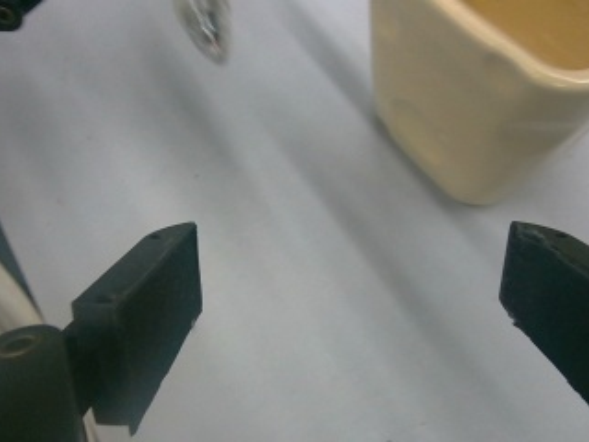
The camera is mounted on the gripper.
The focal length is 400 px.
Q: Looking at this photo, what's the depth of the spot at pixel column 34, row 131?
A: 26 cm
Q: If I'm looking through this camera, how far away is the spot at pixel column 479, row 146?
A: 13 cm
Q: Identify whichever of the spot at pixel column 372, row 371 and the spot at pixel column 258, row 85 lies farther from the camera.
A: the spot at pixel column 258, row 85
